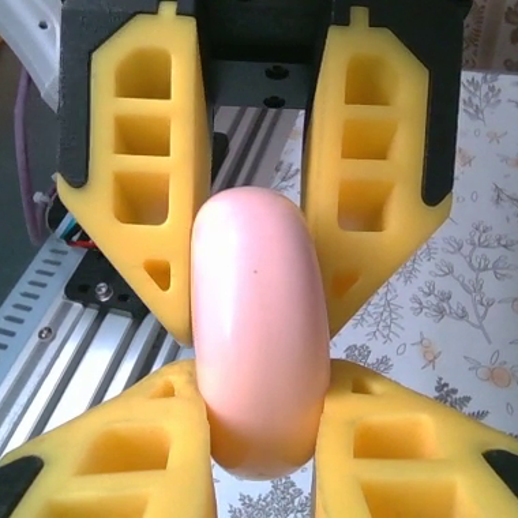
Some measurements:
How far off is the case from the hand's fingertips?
25 mm
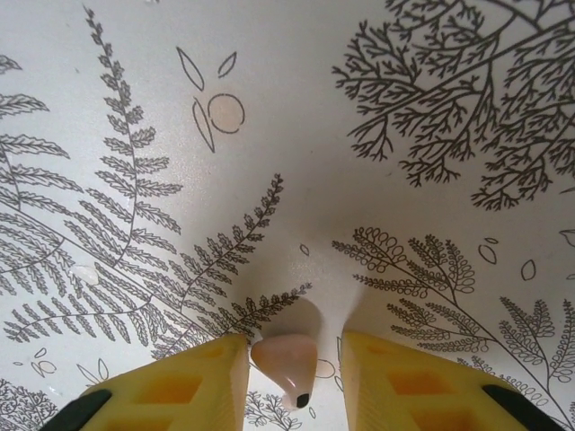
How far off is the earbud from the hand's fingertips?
5 mm
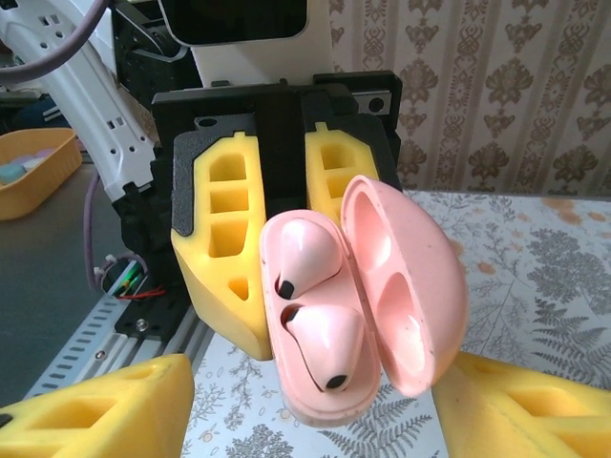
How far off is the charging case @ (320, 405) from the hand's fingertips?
24 mm
